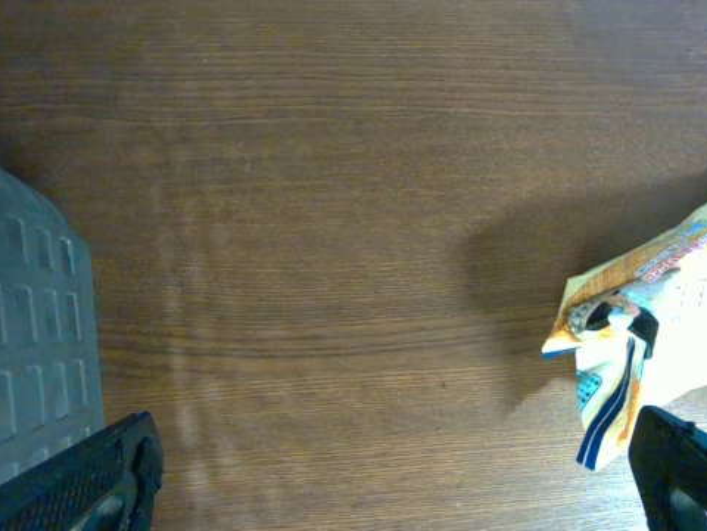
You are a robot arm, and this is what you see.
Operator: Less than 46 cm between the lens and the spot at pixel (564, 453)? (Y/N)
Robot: Y
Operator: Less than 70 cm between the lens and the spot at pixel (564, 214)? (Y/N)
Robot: Y
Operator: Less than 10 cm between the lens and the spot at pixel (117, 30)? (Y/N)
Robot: N
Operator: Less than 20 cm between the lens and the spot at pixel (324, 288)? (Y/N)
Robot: N
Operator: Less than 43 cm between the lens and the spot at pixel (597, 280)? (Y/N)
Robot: Y
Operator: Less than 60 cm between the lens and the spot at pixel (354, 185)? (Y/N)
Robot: Y
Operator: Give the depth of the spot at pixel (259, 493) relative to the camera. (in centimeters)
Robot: ~31.2 cm
